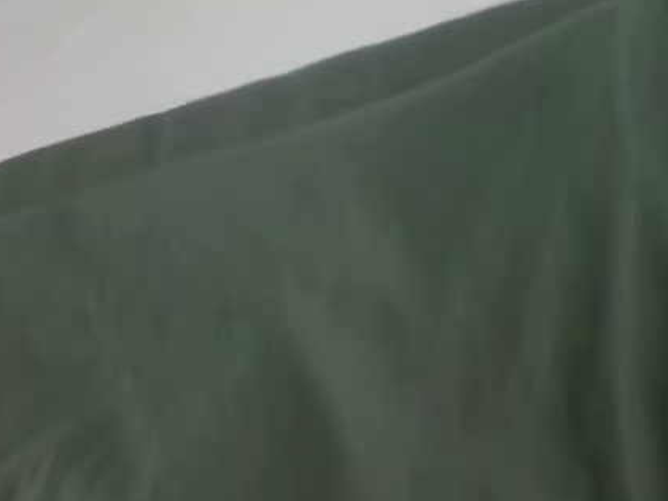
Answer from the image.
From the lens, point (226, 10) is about 424 millimeters away.
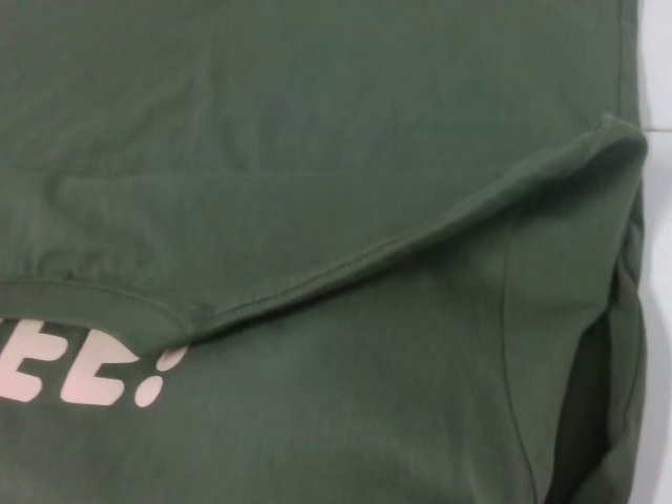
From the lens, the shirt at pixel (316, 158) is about 311 millimeters away.
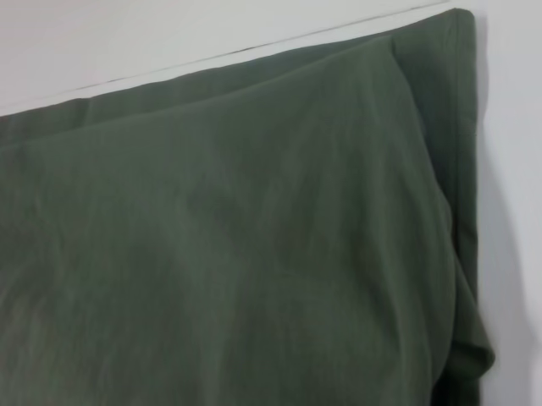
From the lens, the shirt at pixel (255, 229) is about 261 millimeters away.
